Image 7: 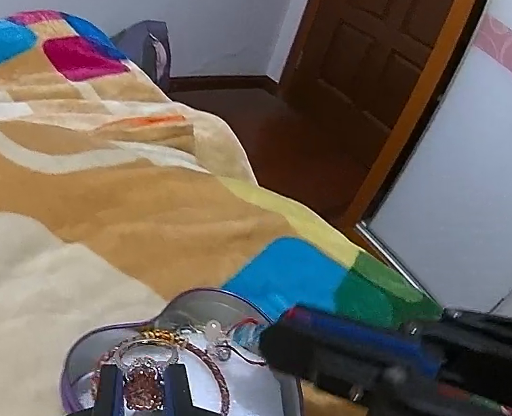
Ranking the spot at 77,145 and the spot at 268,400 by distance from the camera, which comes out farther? The spot at 77,145.
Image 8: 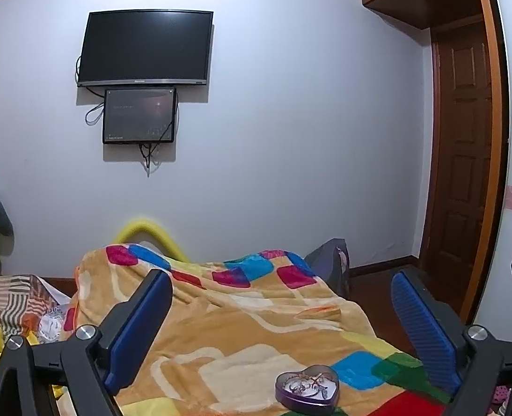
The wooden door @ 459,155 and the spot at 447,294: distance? Approx. 39.7 inches.
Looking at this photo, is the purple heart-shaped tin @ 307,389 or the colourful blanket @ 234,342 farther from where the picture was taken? The colourful blanket.
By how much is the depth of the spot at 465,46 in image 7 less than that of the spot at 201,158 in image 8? 23.4 inches.
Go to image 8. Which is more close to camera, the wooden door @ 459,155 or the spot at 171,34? The spot at 171,34.
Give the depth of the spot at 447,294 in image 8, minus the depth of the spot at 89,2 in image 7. 15.0 inches.
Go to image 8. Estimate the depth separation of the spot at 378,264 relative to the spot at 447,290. Approx. 15.7 inches.
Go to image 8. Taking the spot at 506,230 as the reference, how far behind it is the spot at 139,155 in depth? Approx. 22.3 inches.
